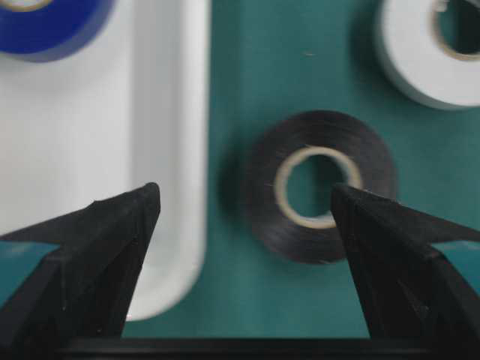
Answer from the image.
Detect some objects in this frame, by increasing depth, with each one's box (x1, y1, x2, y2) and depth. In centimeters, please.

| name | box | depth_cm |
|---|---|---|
| white tape roll | [376, 0, 480, 110] | 21.0 |
| black tape roll | [247, 111, 396, 263] | 21.2 |
| blue tape roll | [0, 0, 115, 62] | 21.3 |
| white plastic tray | [0, 0, 209, 320] | 23.2 |

